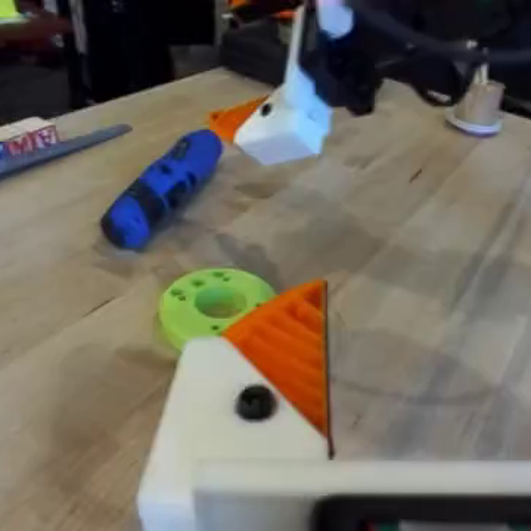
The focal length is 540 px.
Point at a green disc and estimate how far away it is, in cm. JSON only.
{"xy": [211, 295], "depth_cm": 41.2}
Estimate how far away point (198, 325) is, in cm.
37.5
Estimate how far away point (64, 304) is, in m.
0.404
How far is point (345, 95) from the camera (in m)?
0.356
